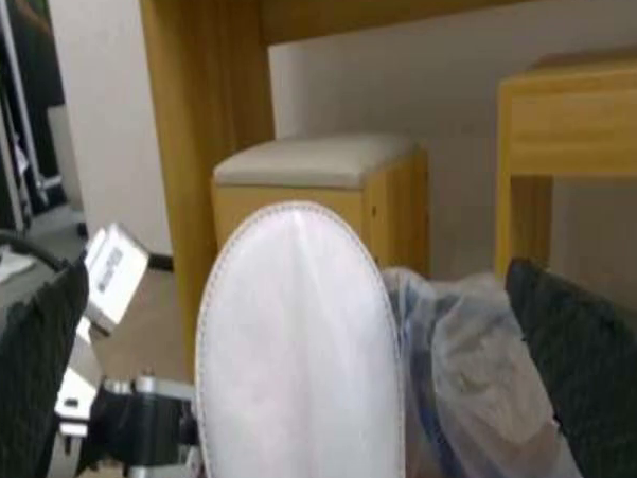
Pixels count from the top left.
(1) Camera-wise, the point at [355, 1] or the point at [544, 164], which is closer?
Solution: the point at [544, 164]
(2) Is the point at [452, 268] further back in the scene than the point at [258, 282]?
Solution: yes
(3) Which one is closer to the lens, the point at [84, 34] or the point at [196, 251], in this image?
Solution: the point at [196, 251]
(4) Find the real distance, not the image one, between the point at [95, 154] and the point at [452, 268].
Solution: 4.8 feet
(5) What is the distance between the camera and the point at [95, 154]?
Solution: 6.8 feet
